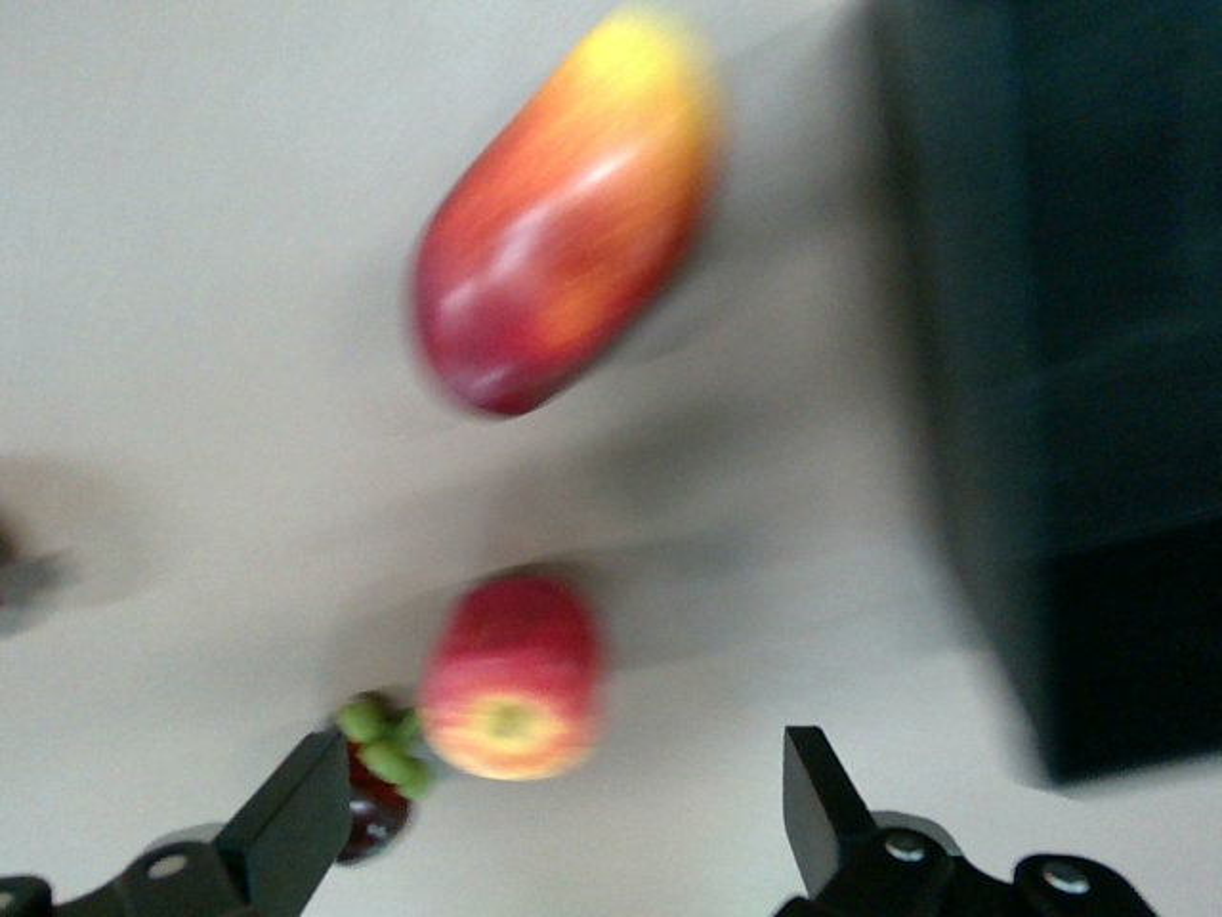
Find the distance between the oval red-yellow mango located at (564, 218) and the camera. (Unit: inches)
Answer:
approx. 7.5 in
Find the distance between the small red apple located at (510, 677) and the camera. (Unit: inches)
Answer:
approx. 10.1 in
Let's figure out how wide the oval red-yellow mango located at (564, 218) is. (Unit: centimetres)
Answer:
approx. 6.0 cm
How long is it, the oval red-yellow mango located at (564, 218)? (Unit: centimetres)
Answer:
approx. 12.7 cm
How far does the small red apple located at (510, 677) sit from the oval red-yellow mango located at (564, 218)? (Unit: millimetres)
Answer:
approx. 154 mm
